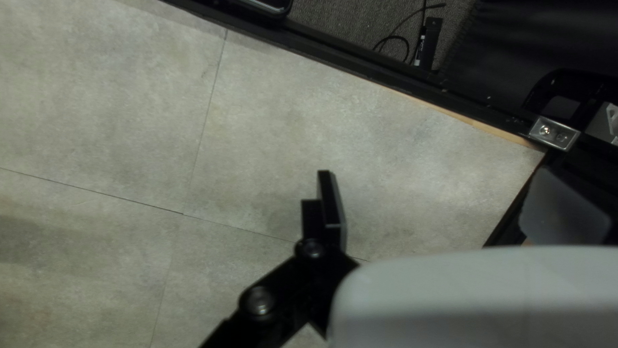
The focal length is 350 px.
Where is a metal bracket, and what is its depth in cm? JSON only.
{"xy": [550, 132], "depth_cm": 30.4}
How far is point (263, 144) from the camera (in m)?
0.30
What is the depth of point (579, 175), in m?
0.29
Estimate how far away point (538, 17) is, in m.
0.77
